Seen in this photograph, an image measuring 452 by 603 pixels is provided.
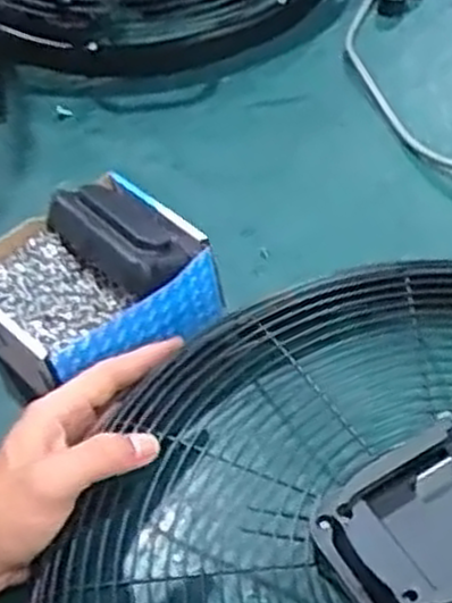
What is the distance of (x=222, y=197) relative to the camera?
677 millimetres

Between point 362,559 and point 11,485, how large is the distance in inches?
7.18

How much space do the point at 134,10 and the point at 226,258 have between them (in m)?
0.269

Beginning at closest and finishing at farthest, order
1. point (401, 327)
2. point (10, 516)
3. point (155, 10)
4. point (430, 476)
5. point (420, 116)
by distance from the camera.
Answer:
point (430, 476) → point (10, 516) → point (401, 327) → point (420, 116) → point (155, 10)

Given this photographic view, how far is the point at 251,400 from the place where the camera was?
0.561 metres

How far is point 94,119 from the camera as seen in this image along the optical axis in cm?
77.4

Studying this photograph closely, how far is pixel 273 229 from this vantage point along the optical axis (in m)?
0.652

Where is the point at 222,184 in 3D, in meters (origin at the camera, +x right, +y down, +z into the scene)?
(-0.002, -0.087, 0.686)

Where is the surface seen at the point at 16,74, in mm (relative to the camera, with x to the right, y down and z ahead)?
(-181, -196, 820)

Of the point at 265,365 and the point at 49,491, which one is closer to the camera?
the point at 49,491

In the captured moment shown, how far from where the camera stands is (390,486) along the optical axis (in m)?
0.383

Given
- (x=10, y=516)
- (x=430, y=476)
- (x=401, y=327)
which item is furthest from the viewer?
(x=401, y=327)

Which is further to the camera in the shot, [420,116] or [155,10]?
[155,10]

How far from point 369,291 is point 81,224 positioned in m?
0.189

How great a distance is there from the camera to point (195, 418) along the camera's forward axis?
1.850 feet

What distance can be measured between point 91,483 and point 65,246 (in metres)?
0.201

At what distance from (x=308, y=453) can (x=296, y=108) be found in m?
0.322

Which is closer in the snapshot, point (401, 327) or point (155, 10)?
point (401, 327)

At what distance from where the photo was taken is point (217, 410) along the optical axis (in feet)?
1.847

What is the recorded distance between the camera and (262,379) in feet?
1.871

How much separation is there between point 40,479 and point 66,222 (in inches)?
8.29

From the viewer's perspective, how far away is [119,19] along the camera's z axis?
0.782 meters

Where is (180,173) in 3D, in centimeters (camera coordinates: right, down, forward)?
(-3.4, -9.7, 69.7)
